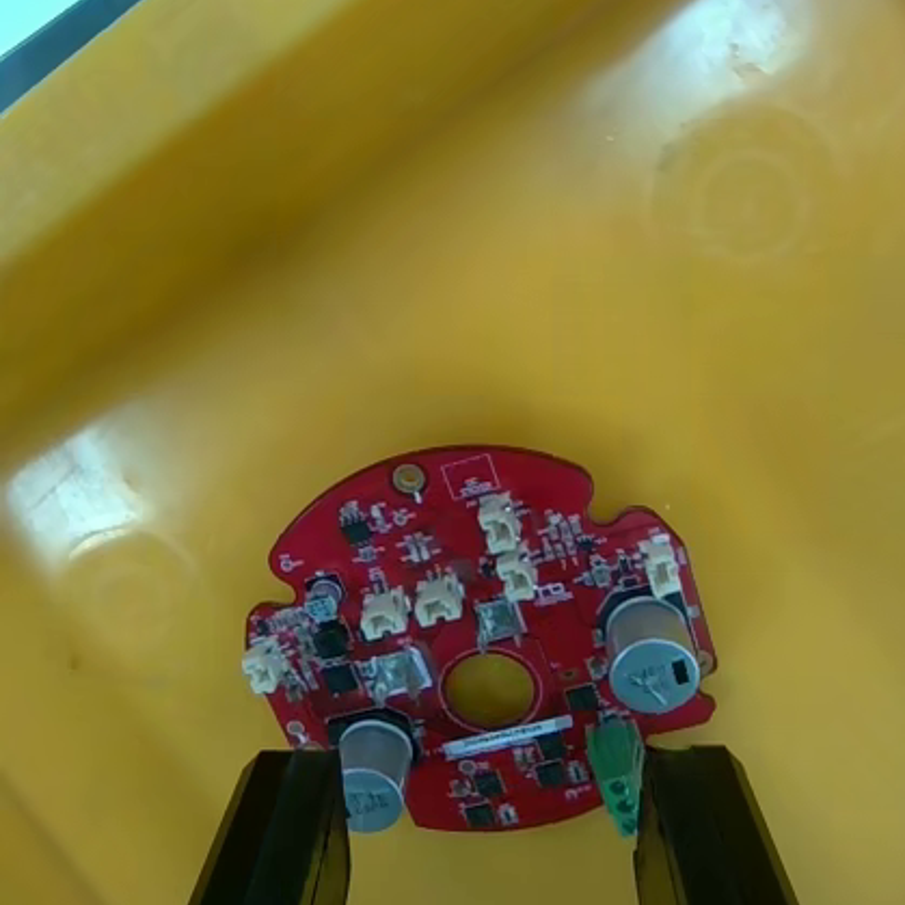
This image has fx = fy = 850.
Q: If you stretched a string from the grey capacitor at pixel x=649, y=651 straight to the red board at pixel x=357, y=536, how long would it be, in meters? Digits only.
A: 0.058
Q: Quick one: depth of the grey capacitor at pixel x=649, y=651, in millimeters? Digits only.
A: 150
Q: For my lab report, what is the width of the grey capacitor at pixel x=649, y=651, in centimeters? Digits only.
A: 1.5
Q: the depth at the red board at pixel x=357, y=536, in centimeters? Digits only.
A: 16.3
